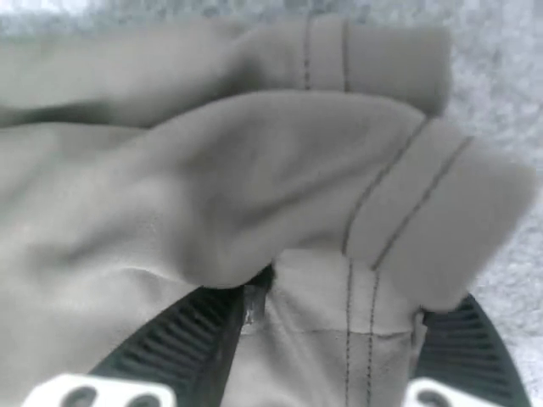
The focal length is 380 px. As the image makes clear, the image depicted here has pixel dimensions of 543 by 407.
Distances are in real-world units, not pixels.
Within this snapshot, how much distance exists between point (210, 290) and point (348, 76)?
69 mm

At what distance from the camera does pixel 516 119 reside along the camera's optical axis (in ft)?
0.308

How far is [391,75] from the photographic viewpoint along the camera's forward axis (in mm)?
86

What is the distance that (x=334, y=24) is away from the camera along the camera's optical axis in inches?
3.25

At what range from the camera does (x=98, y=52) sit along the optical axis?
88 mm

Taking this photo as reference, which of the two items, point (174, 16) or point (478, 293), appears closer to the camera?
point (174, 16)

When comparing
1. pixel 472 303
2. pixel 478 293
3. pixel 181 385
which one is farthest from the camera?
pixel 478 293

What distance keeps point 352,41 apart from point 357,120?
18 mm

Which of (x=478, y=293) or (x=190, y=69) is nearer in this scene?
(x=190, y=69)

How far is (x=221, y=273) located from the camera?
0.381 ft

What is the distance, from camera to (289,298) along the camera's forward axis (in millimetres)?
121

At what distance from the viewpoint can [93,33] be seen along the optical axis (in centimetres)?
8.7

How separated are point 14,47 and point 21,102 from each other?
1.4cm

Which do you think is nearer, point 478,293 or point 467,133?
point 467,133

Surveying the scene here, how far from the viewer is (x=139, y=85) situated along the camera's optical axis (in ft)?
0.298

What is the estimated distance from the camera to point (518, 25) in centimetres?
8.3

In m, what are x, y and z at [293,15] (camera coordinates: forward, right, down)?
(0.083, 0.003, -0.041)

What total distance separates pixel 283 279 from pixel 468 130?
0.216 feet

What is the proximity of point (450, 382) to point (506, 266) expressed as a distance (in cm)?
5.7

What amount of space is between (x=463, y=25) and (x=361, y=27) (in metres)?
0.022

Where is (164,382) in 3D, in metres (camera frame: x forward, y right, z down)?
(0.080, -0.024, 0.037)

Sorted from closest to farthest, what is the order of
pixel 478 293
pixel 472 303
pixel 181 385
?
pixel 181 385, pixel 472 303, pixel 478 293

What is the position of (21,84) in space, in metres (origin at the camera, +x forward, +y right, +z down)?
(0.092, -0.062, -0.029)
